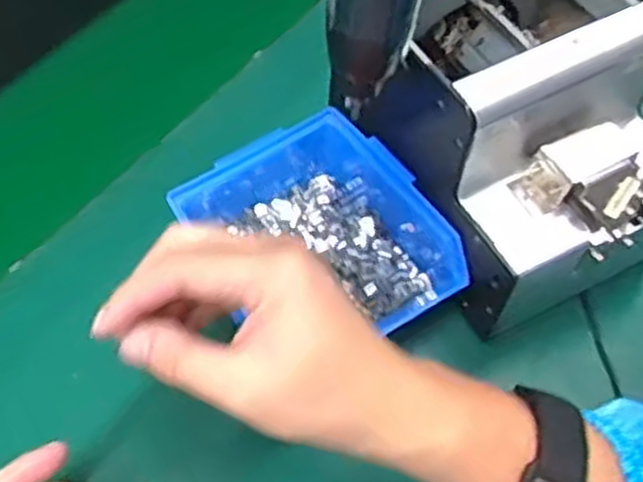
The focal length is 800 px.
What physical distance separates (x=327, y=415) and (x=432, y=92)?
17.7cm

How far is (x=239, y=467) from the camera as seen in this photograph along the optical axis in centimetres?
43.4

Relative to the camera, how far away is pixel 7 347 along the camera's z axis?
0.480 m

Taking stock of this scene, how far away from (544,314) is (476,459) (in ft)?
0.549

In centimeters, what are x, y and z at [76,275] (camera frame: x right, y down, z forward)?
(-15.9, 2.2, 49.8)

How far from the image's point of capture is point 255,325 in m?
0.321

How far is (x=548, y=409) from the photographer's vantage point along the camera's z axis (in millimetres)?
373

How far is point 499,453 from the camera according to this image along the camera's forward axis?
1.147 feet

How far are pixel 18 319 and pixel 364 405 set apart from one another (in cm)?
25.9

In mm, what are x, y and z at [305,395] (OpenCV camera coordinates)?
(-8, 62, 326)

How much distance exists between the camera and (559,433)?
14.39 inches

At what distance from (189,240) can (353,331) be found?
0.079m

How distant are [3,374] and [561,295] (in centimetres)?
33.9

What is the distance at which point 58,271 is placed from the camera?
0.492 metres

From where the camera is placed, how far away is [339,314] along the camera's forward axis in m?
0.331

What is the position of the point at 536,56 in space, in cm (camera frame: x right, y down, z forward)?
(10.9, -9.7, 42.9)

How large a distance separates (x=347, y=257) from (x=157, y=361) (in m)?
0.187

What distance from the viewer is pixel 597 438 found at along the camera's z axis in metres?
0.377
